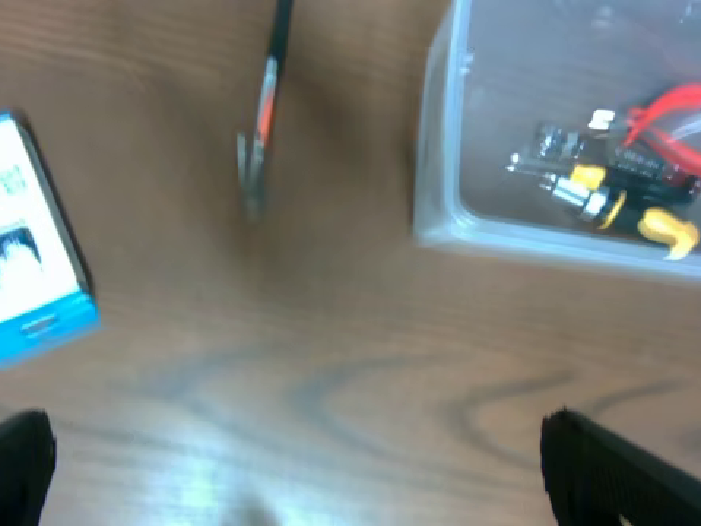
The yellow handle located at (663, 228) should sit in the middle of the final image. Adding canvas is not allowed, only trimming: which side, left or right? left
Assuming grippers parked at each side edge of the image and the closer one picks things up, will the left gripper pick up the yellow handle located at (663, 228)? no
